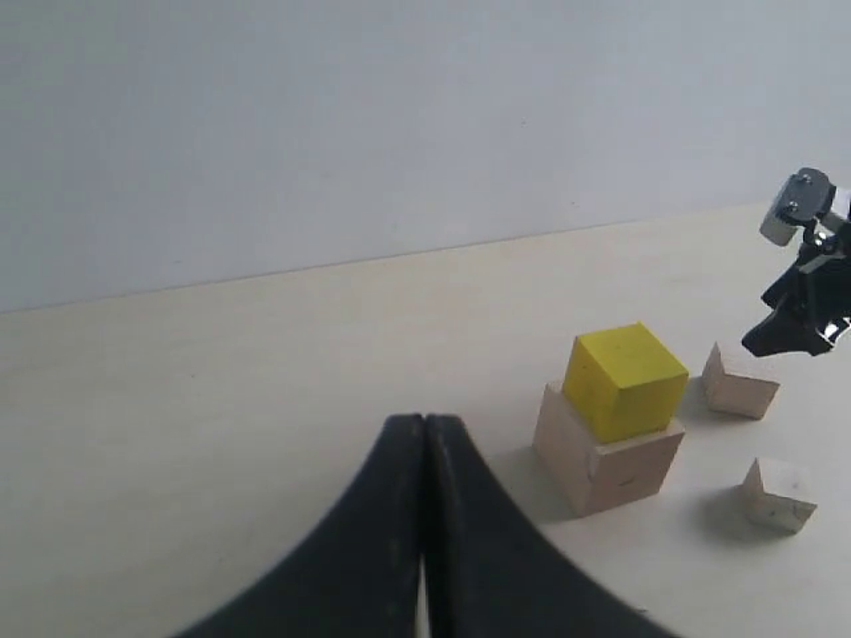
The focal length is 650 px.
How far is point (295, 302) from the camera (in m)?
0.734
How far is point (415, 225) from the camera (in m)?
0.806
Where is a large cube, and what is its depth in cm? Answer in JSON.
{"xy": [601, 477], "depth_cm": 50.4}
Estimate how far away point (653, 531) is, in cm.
52.6
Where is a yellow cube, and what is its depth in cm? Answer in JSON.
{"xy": [625, 379], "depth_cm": 46.3}
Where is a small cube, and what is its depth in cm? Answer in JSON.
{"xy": [778, 492], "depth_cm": 51.8}
